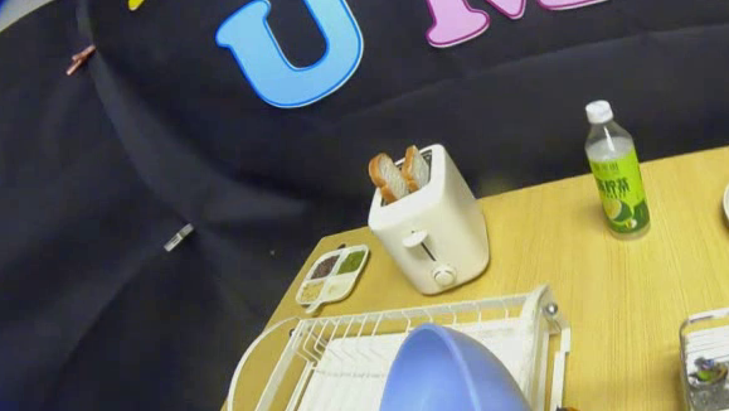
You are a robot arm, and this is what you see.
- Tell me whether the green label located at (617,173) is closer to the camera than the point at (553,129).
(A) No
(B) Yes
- B
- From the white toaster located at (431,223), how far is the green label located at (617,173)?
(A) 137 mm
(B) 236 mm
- B
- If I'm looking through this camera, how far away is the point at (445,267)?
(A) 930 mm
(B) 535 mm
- B
